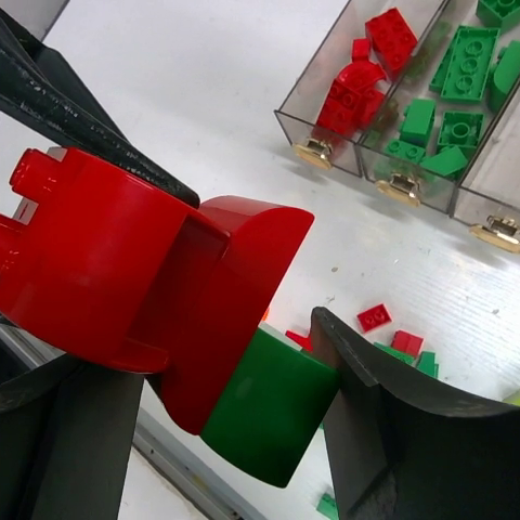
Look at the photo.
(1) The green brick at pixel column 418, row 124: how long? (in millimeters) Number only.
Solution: 37
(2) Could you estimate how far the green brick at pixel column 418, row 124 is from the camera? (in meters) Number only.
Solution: 0.350
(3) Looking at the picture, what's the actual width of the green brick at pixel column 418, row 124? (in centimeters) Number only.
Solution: 2.2
